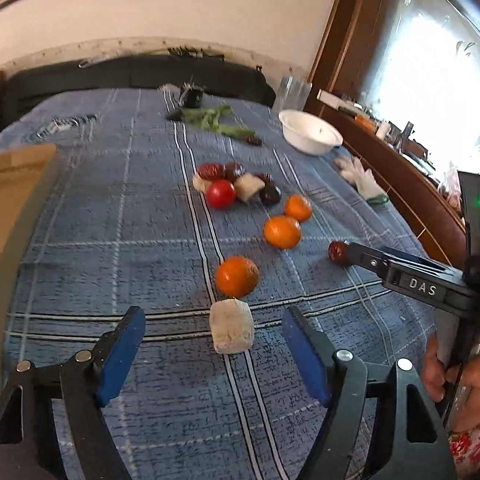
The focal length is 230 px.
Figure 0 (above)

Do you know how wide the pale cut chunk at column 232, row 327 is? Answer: 1.1 inches
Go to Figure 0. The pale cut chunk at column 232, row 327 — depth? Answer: 5.0 inches
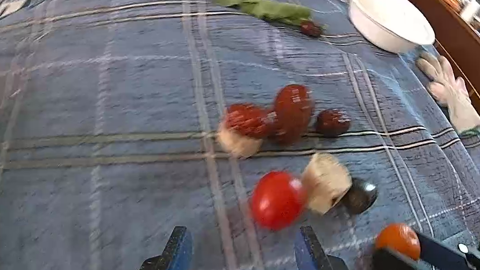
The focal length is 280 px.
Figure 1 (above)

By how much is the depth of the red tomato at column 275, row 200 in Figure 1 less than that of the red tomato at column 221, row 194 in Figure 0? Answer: 3.0 inches
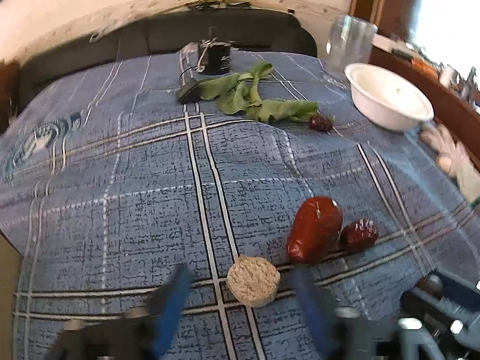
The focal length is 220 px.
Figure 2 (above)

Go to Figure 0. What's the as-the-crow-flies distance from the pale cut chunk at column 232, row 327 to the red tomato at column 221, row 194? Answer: 5.3 inches
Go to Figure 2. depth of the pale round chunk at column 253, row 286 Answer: 4.2 inches
